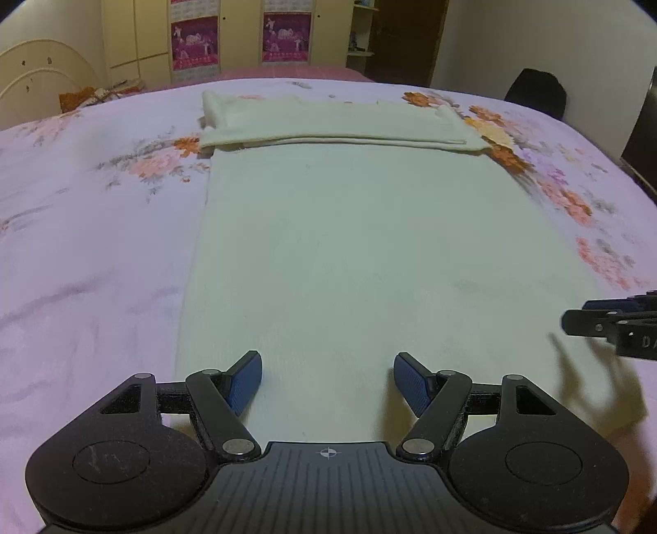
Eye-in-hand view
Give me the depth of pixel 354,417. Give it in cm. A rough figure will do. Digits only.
15

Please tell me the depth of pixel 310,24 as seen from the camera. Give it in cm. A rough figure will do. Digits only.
186

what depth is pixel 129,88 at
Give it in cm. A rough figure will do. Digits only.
164

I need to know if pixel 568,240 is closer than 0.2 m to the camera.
No

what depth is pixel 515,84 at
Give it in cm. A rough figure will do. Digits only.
178

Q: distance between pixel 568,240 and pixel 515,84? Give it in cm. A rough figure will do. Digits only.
254

